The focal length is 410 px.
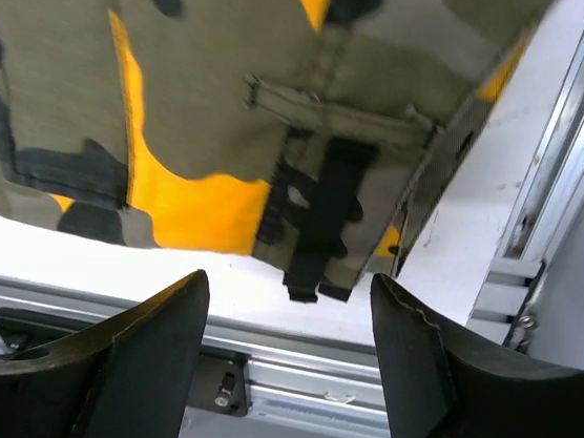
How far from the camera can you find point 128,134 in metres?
0.164

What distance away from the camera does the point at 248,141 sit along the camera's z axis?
14.3cm

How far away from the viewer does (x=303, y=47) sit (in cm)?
12.1

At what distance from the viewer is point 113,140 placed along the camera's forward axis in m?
0.167

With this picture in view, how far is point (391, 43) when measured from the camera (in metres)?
0.117

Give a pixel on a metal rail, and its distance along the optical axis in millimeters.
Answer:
(558, 166), 186 millimeters

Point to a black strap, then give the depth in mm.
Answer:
[322, 225], 163 mm

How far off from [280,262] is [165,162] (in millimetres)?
62

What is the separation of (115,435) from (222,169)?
0.101m

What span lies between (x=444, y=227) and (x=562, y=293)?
0.276 ft

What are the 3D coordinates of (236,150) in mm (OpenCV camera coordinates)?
(-20, -24, 148)

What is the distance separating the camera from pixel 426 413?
3.13 inches

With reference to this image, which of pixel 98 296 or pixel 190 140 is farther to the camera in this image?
pixel 98 296

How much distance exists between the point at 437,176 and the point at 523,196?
0.212 feet

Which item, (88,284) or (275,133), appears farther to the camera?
(88,284)

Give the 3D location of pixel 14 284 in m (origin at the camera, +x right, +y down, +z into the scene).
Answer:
(-0.197, 0.046, 0.293)

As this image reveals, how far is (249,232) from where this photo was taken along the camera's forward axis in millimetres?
172

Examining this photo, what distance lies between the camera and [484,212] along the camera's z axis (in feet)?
0.597

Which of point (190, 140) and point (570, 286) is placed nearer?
point (190, 140)
